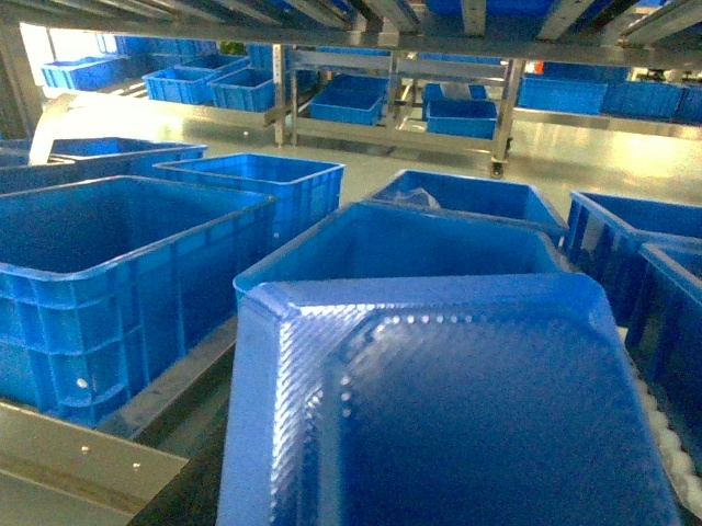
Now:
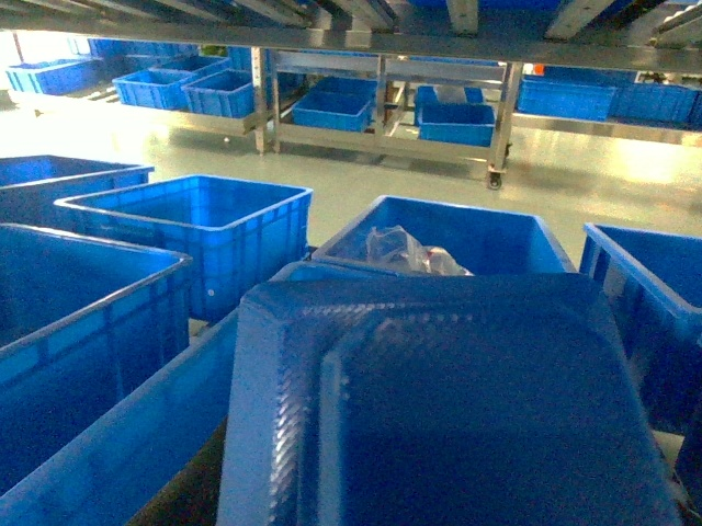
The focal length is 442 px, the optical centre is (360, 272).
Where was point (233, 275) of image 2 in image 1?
[292, 223]
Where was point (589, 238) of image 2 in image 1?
[574, 201]
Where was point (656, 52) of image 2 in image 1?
[623, 50]
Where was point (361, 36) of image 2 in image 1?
[391, 37]
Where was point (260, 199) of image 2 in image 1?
[300, 173]
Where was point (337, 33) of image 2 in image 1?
[371, 35]
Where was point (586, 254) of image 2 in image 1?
[571, 213]
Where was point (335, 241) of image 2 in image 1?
[375, 192]
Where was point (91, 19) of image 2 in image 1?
[165, 22]
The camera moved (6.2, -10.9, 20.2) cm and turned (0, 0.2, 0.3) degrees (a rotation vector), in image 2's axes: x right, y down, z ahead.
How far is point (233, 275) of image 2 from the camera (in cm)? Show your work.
In image 1: (292, 223)
Lens distortion: small
Without the rotation = (292, 223) rotated by (0, -0.2, -0.3) degrees = (290, 223)
Disparity in x = 290 − 233 = 57 px
Pixels from centre = 290 − 360 = -70 px
Depth = (focal length × move right − pixels from centre × move ahead) ÷ disparity = (442 × 6.2 − (-70) × 20.2) ÷ 57 = (2740.4 − (-1414)) ÷ 57 = 4154.4 ÷ 57 = 72.9 cm
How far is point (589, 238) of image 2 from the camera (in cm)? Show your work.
In image 1: (574, 201)
Lens distortion: small
Without the rotation = (574, 201) rotated by (0, -0.2, -0.3) degrees = (572, 200)
Disparity in y = 200 − 238 = -38 px
Pixels from centre = 200 − 272 = -72 px
Depth = (focal length × move down − pixels from centre × move ahead) ÷ disparity = (442 × (-10.9) − (-72) × 20.2) ÷ (-38) = (-4817.8 − (-1454.4)) ÷ (-38) = -3363.4 ÷ (-38) = 88.5 cm
